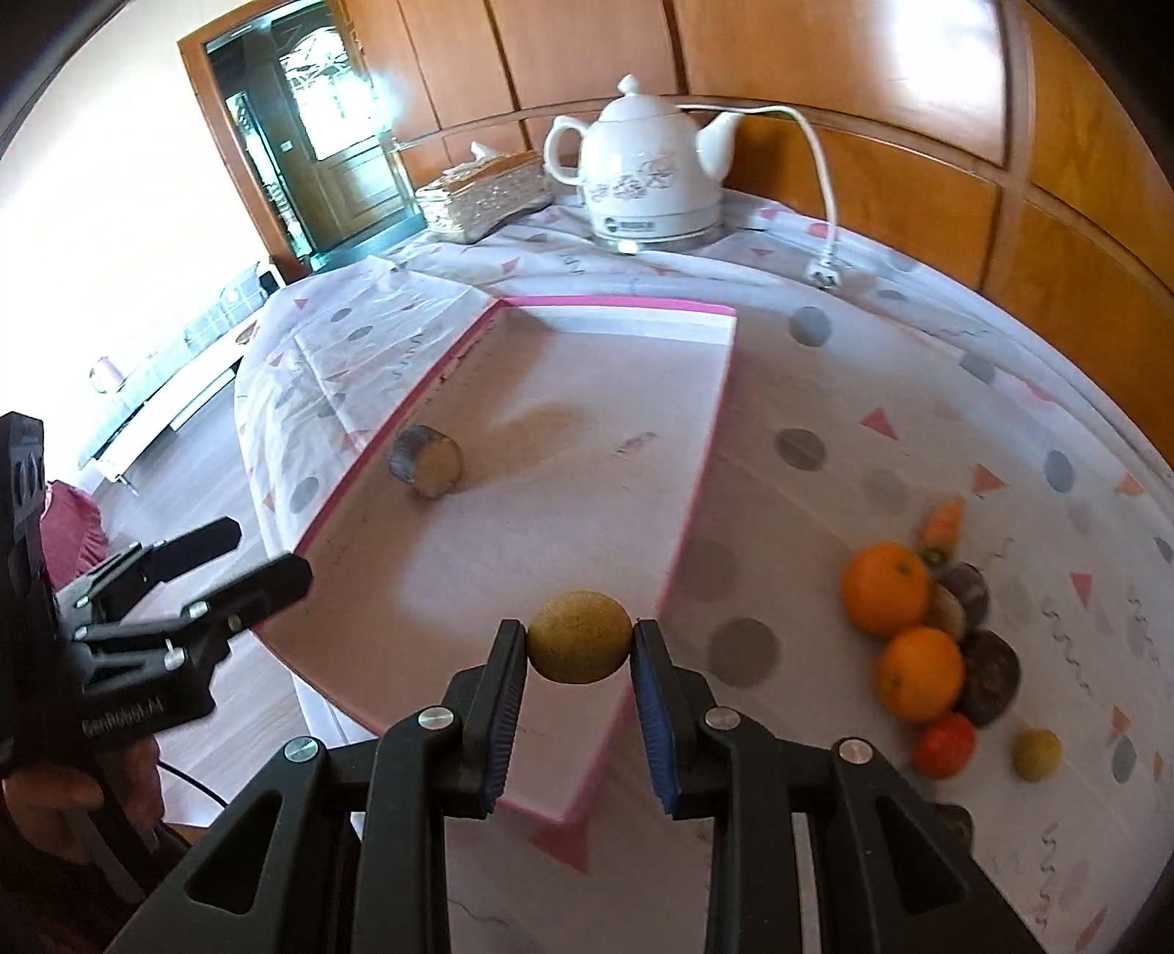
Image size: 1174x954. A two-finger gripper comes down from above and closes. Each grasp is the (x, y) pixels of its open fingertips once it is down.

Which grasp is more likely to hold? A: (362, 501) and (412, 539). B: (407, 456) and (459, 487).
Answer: B

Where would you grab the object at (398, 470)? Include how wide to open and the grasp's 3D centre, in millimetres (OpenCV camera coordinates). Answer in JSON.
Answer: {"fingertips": [[387, 520], [461, 427]], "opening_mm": 74, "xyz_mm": [-89, -24, 254]}

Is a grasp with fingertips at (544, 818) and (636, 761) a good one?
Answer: No

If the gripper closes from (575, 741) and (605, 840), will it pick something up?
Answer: No

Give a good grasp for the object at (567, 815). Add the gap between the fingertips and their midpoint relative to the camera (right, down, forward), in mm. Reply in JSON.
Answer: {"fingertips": [[564, 749], [627, 817]], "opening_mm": 36, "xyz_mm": [7, 101, 146]}

